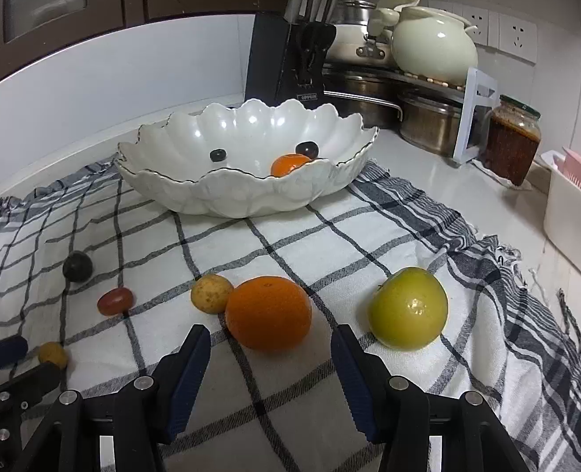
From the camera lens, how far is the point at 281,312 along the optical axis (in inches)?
5.11

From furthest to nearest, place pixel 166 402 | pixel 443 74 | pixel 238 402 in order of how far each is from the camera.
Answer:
pixel 443 74 > pixel 238 402 > pixel 166 402

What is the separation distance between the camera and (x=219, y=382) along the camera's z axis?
129mm

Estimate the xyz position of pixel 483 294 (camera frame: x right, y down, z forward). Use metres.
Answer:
(0.140, 0.038, 0.157)

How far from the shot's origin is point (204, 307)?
0.515ft

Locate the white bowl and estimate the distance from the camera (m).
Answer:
(249, 183), 0.178 m

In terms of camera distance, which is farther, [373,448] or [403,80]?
[403,80]

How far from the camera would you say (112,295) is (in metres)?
0.16

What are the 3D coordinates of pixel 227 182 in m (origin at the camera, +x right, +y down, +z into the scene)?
(-0.041, -0.036, 0.175)

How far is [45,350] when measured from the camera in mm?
110

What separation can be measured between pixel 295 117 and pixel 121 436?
40.2 centimetres

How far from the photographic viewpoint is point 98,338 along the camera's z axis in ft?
0.47

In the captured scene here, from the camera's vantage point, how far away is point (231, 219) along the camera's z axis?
0.817ft

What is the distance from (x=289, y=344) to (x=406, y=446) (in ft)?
0.29

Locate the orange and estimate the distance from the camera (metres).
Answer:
(269, 313), 0.130 metres

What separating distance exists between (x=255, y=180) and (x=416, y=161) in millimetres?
315

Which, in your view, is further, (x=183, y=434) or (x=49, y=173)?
(x=49, y=173)

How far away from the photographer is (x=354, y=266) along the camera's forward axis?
20.1 cm

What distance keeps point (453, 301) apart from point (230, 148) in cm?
32.8
